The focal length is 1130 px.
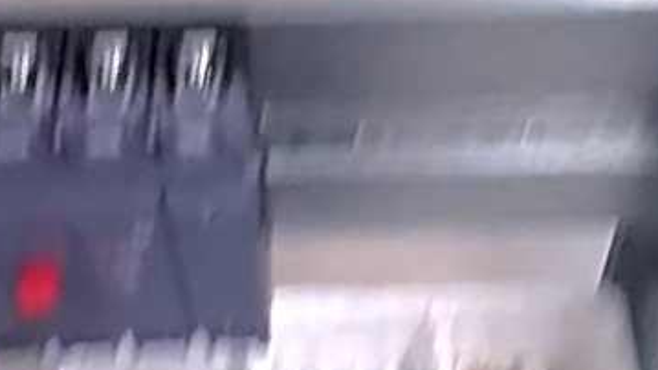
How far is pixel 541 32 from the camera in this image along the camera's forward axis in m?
0.502

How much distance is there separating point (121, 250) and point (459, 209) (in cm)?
18.9

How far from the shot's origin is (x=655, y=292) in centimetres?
86.6

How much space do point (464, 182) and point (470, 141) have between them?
28 mm

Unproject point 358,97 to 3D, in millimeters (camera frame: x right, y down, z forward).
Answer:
(14, -40, 519)

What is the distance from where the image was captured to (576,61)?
0.510 m

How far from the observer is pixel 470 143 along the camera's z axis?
1.768 ft

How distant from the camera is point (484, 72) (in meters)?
0.513

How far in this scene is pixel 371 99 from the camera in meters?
0.520

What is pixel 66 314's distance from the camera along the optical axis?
528mm

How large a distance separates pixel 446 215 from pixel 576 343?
0.168m

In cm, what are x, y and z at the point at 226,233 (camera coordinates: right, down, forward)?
(-4.2, 2.0, 47.6)

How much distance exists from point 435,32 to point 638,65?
9.6cm

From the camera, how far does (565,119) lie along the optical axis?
53.0cm

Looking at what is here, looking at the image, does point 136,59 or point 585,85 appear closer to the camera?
point 136,59

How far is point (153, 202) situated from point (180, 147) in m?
0.025

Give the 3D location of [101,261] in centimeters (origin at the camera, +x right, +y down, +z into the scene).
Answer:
(-9.4, 3.2, 47.9)

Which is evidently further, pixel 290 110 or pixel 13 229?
pixel 290 110

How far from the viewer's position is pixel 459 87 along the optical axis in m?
0.518

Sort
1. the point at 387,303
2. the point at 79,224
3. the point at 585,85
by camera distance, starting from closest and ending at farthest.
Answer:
the point at 79,224 → the point at 585,85 → the point at 387,303

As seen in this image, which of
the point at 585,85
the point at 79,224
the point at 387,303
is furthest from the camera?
the point at 387,303

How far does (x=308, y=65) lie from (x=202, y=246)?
94mm

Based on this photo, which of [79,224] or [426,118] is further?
[426,118]
